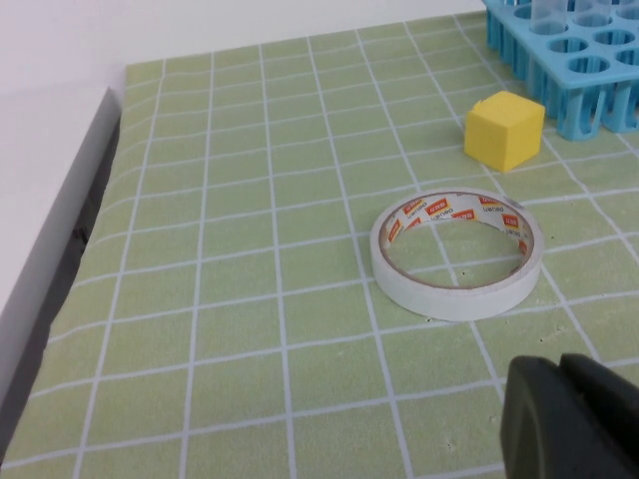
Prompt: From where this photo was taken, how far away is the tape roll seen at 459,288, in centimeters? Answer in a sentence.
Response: The depth of the tape roll seen at 459,288 is 31.8 cm.

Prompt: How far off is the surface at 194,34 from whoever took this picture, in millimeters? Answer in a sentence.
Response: In this image, the depth of the surface at 194,34 is roughly 653 mm.

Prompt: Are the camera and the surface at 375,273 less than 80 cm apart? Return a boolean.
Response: true

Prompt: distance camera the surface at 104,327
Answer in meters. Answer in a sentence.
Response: The surface at 104,327 is at a depth of 0.355 m.

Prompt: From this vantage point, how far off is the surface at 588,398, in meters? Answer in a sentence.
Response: In camera coordinates, the surface at 588,398 has a depth of 0.097 m.

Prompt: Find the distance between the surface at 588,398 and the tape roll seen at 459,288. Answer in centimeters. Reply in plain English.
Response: Straight-line distance, the surface at 588,398 to the tape roll seen at 459,288: 22.3 cm.

